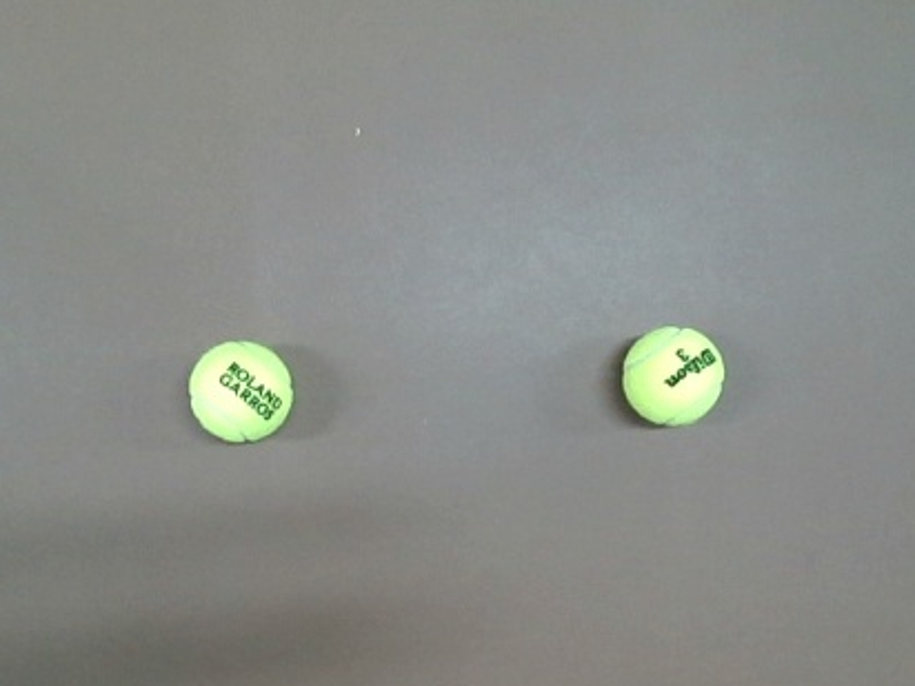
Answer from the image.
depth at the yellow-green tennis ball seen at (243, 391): 55.7 cm
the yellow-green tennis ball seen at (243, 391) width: 6.6 cm
